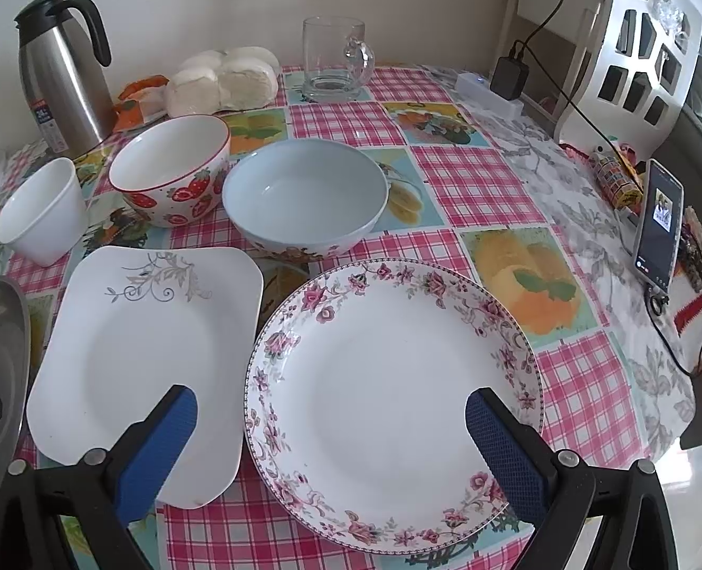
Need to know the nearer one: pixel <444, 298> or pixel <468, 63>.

pixel <444, 298>

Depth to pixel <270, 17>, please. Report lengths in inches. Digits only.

16.2

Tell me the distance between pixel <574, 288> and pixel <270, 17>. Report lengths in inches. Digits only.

23.8

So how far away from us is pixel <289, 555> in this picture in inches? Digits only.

5.2

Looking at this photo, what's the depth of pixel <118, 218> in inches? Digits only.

10.2

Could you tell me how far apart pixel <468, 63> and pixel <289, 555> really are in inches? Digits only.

31.9

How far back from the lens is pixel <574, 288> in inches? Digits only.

10.0

